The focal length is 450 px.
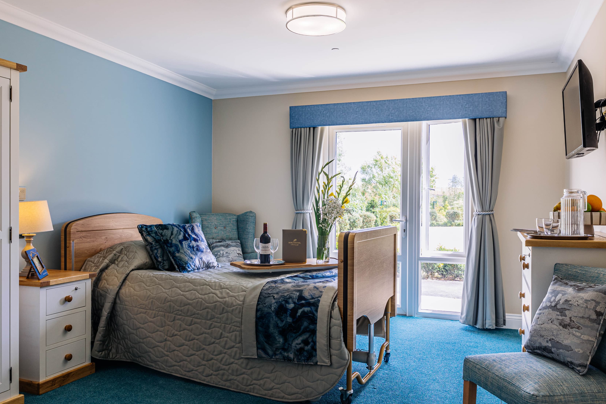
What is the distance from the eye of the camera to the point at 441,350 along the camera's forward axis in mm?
3659

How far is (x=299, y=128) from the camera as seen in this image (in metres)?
5.05

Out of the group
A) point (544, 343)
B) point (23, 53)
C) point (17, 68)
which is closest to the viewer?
point (544, 343)

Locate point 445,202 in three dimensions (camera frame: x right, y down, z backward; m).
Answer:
(1.49, 0.00, -4.71)

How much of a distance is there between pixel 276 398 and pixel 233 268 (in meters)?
1.23

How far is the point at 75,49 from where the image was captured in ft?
11.7

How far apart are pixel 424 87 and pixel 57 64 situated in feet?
11.0

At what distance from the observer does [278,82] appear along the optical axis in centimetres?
497

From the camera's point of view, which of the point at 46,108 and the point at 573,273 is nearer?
the point at 573,273

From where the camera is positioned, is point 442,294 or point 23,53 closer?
point 23,53

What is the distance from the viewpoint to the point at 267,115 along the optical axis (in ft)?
17.1

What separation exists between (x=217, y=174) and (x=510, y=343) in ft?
11.7

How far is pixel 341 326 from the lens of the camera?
8.28 ft

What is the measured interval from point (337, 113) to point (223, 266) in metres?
2.17

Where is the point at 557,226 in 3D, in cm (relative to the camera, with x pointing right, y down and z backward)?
(136, 13, -242)

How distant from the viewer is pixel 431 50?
391 cm

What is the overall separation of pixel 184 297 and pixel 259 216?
2.33m

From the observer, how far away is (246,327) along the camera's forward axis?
2685mm

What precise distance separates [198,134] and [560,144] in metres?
3.72

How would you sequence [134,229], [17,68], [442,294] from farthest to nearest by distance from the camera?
[442,294]
[134,229]
[17,68]

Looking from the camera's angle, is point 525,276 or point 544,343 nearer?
point 544,343

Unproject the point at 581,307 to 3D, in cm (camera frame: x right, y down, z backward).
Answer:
(111, 42, -179)

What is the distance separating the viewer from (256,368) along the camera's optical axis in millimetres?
2708
